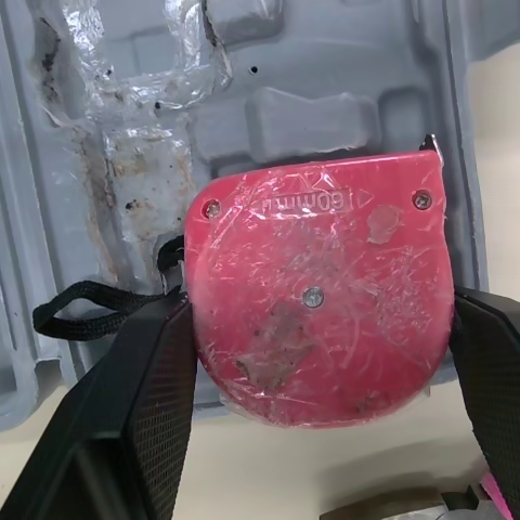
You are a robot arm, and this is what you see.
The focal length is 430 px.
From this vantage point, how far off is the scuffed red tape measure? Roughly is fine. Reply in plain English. Looks like 0.09 m.
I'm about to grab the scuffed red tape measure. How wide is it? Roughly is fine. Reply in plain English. It measures about 0.05 m.
